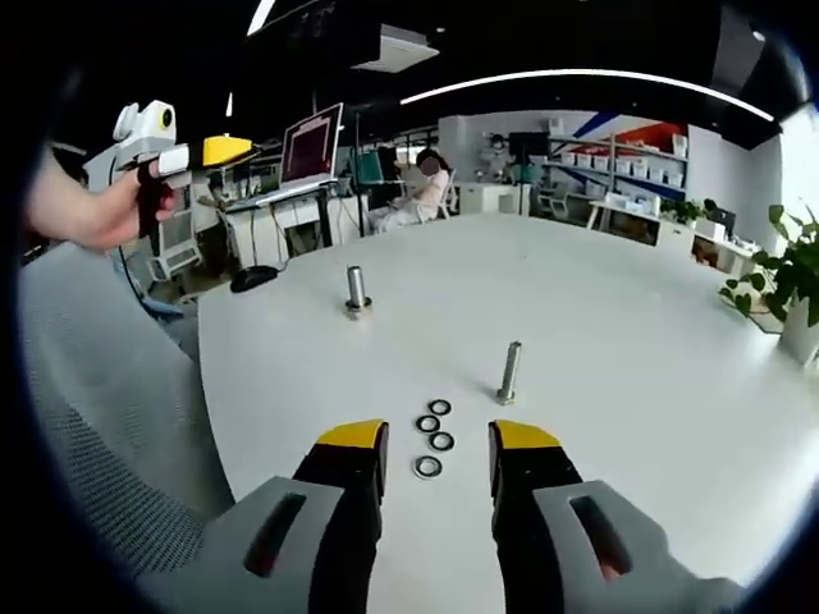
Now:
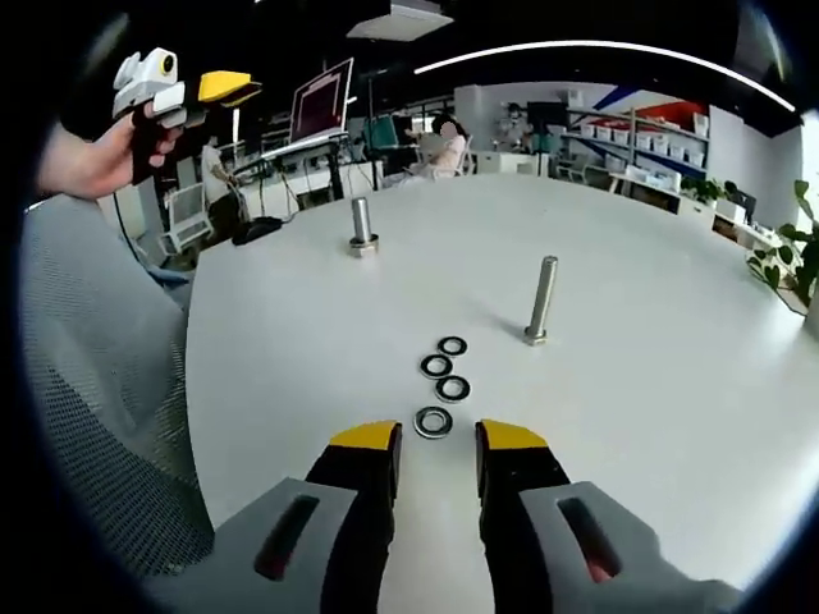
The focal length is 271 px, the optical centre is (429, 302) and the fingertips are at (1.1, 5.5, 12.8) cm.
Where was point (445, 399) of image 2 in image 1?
[436, 450]
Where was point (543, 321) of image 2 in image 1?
[512, 385]
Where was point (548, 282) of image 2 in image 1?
[514, 360]
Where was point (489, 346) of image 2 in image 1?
[469, 407]
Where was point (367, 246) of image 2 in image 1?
[363, 310]
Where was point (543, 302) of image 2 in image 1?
[511, 372]
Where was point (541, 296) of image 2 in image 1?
[509, 368]
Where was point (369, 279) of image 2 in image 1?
[364, 342]
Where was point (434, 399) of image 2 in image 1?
[427, 450]
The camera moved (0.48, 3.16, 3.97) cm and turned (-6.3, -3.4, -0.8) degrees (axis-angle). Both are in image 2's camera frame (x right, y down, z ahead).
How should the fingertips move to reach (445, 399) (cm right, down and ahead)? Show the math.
Match in image 1: (436, 450)
Lens distortion: too large to triangulate
Depth by eye ≈ 13.2 cm
Right of the camera ≈ 0.8 cm
Down from the camera ≈ 5.0 cm
Offset = (right, down, depth) - fingertips = (0.8, 5.0, 13.2) - (1.1, 5.5, 12.8) = (-0.3, -0.5, 0.4) cm
Between the fingers? yes
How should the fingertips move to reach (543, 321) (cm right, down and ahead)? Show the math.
Match in image 1: (512, 385)
Lens distortion: too large to triangulate
Depth by eye ≈ 15.7 cm
Right of the camera ≈ 7.0 cm
Down from the camera ≈ 1.2 cm
Offset = (right, down, depth) - fingertips = (7.0, 1.2, 15.7) - (1.1, 5.5, 12.8) = (5.9, -4.3, 2.9) cm
Between the fingers? no
